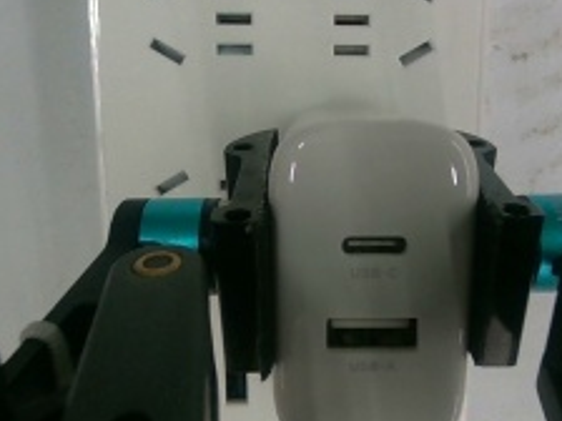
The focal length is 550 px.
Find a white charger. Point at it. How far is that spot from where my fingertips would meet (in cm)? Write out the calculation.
Where the fingertips would meet: pixel (353, 239), depth ~ 11.2 cm
White charger: pixel (372, 174), depth ~ 8.6 cm
Forward = object depth - fingertip depth = 8.6 - 11.2 = -2.6 cm
Right of the fingertips ~ 0.1 cm
Down from the fingertips ~ -1.2 cm
Straight-line distance = sqrt(forward**2 + right**2 + down**2) = sqrt((-2.6)**2 + 0.1**2 + (-1.2)**2) = 2.9 cm
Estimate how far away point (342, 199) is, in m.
0.086
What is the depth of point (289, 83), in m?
0.119
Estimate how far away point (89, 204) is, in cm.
15.0
